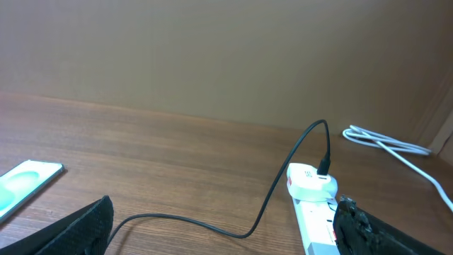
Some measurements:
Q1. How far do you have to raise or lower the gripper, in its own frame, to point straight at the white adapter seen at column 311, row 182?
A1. 5.6 inches down

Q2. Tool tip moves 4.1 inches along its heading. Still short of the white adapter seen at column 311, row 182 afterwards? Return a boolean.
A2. true

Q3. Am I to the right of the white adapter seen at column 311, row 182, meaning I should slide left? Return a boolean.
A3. false

